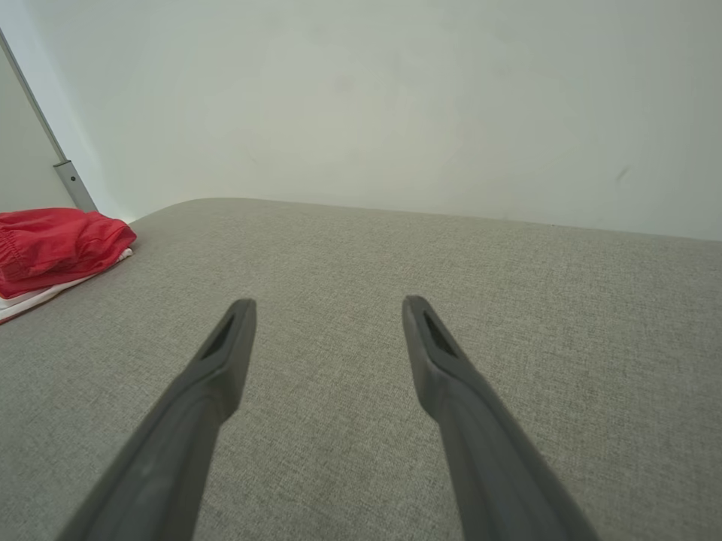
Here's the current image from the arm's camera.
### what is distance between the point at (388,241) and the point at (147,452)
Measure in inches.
about 10.5 in

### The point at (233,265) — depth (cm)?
about 30.9 cm

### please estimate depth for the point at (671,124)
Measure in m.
about 0.368 m

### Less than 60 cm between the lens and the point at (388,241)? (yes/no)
yes

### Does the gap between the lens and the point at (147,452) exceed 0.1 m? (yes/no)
no

